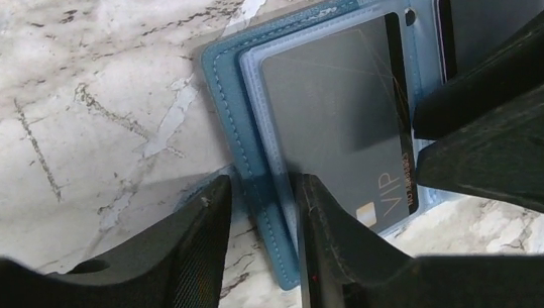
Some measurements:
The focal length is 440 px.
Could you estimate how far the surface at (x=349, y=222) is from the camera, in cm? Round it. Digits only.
10
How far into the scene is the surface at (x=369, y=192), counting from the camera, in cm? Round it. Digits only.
17
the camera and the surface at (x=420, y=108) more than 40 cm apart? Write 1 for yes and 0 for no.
0
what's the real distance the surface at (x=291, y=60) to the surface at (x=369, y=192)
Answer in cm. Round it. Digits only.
6
